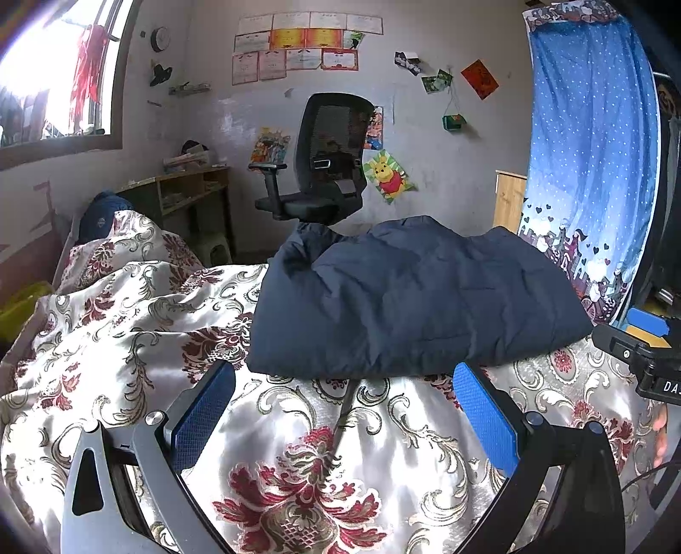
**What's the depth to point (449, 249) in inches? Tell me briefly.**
About 13.9 inches from the camera.

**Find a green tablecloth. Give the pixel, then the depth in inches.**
This image doesn't seem to have a green tablecloth in it.

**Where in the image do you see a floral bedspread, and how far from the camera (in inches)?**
(298, 448), 9.2 inches

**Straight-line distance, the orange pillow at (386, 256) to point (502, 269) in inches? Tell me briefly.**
I can't spot any orange pillow.

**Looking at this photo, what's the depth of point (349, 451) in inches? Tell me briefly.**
Maybe 9.6 inches.

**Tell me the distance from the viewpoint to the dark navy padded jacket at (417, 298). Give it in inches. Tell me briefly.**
I'd estimate 11.6 inches.

